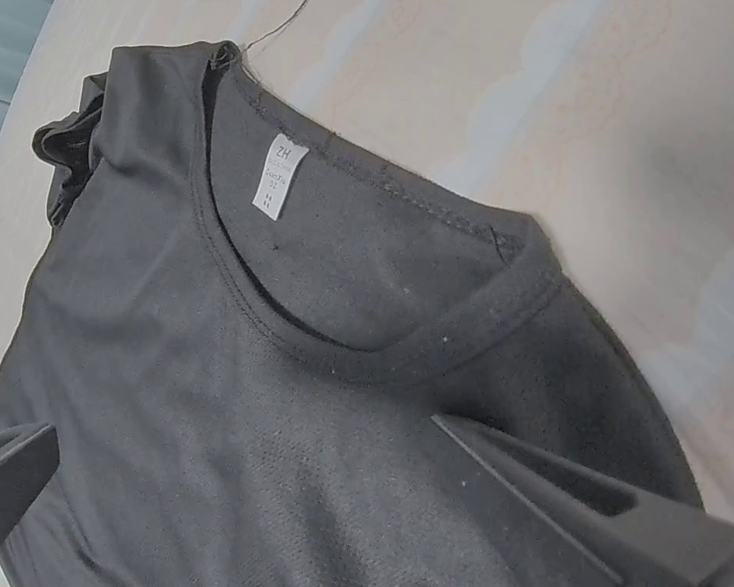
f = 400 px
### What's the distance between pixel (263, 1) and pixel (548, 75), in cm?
15.3 cm

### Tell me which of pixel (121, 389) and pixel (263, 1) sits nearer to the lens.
pixel (263, 1)

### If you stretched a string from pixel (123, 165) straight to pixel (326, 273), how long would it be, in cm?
17.7 cm

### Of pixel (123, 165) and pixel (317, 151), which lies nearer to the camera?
pixel (317, 151)

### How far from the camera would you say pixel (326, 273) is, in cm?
13.8 cm

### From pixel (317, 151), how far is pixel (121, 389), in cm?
17.3 cm

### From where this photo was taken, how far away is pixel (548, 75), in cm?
10.6 cm

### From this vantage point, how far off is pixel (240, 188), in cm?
16.3 cm

